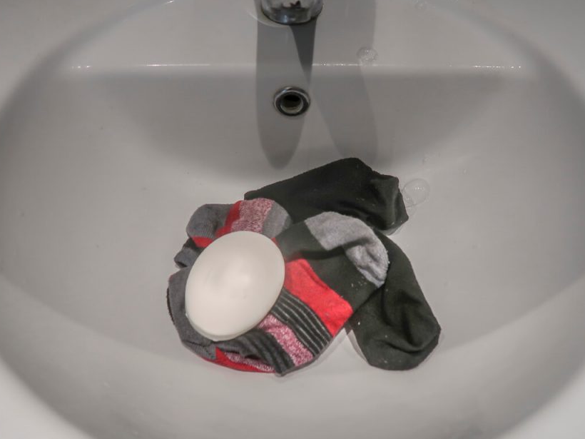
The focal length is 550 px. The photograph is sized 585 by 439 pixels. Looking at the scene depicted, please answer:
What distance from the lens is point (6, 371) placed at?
0.36m

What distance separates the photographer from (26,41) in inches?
20.6

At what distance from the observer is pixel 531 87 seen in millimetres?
532

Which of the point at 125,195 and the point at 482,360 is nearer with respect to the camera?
the point at 482,360

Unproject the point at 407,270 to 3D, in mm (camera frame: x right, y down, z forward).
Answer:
(115, 50, 548)

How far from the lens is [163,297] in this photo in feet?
1.81

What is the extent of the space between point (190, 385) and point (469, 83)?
392 mm

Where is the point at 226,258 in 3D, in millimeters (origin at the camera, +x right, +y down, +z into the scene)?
(-62, 37, 518)

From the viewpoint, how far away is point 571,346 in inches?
15.8

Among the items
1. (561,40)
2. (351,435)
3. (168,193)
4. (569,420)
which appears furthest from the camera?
(168,193)

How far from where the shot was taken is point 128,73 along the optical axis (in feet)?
1.79

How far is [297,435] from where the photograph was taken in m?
0.43

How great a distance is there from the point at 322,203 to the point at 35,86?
0.99 feet

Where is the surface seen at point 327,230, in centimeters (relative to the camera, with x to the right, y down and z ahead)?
(4, 1, 56)

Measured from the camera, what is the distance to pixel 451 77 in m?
0.55

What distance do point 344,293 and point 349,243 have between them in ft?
0.17

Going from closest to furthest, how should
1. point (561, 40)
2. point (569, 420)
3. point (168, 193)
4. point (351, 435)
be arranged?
point (569, 420) → point (351, 435) → point (561, 40) → point (168, 193)

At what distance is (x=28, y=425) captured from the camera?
34cm

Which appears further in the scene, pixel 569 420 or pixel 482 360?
pixel 482 360

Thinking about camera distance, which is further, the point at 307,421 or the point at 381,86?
the point at 381,86

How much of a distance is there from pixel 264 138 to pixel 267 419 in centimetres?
30

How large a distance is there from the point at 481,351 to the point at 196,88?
1.21 feet

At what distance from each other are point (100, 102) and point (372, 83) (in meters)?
0.28
